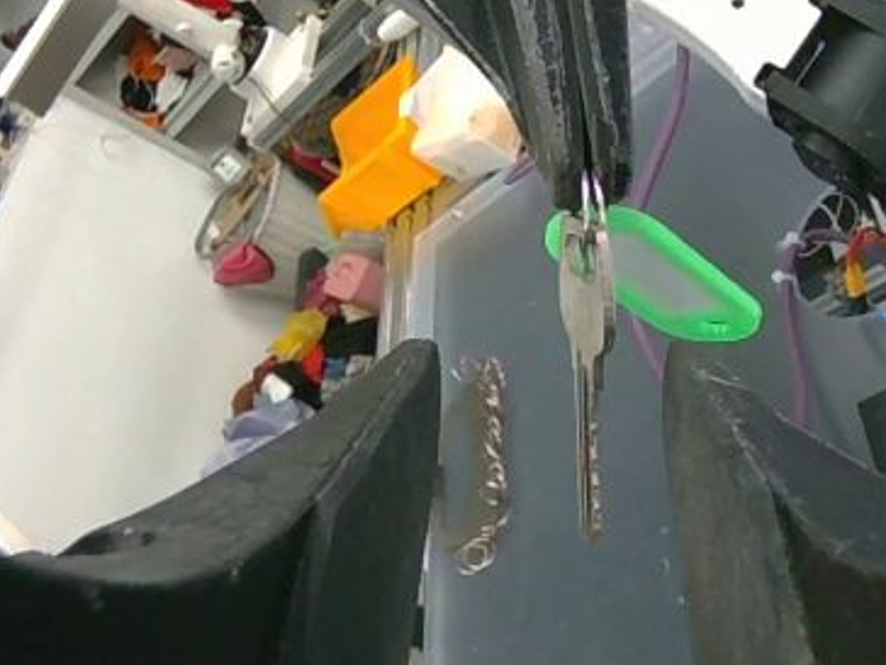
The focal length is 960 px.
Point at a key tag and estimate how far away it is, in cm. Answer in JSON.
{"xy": [675, 291], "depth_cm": 15.7}
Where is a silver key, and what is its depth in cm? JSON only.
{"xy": [587, 291], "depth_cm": 14.5}
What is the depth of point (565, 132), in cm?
14.2
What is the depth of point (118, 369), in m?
2.405
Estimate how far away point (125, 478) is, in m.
2.282
